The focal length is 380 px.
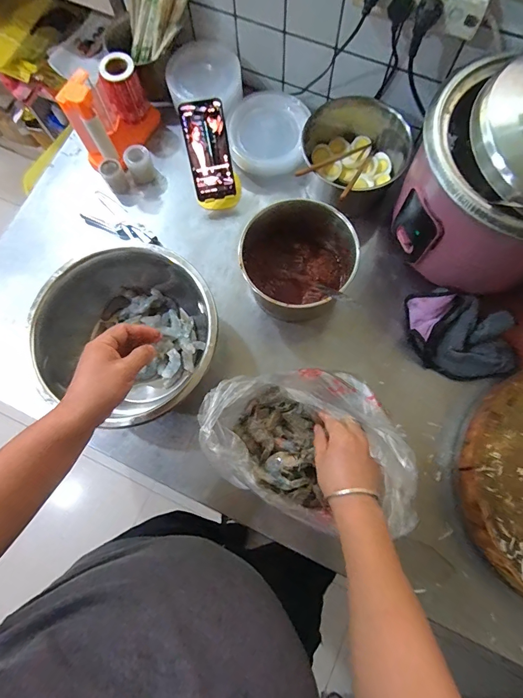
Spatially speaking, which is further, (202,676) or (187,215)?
(187,215)

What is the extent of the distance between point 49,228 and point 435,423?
0.800 m

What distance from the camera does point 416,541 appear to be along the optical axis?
61.6cm

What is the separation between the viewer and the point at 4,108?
1520 millimetres

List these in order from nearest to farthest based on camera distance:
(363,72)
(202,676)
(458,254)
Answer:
(202,676) → (458,254) → (363,72)

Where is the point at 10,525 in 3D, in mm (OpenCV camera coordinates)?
(-255, 180, 390)

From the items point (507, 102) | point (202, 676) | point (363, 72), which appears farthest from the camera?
point (363, 72)

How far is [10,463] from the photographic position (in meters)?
0.382

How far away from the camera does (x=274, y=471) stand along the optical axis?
571 mm

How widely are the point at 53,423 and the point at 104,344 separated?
0.344 feet

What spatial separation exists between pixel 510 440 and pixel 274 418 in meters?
0.349

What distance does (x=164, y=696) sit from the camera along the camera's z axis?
0.267 meters

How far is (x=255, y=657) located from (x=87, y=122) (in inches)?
31.77

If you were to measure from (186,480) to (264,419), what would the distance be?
16.7cm

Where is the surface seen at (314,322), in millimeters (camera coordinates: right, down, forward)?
(98, -48, 706)

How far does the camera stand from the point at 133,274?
0.684m

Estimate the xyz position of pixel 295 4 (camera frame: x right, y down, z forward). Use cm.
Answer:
(5.7, -57.3, 63.9)

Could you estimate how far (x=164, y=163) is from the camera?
79.7 centimetres

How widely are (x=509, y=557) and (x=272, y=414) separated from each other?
15.15 inches

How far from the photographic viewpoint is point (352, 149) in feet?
2.480

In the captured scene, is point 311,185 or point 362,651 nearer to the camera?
point 362,651

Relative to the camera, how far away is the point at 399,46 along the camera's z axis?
0.630 metres

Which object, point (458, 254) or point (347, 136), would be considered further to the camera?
point (347, 136)
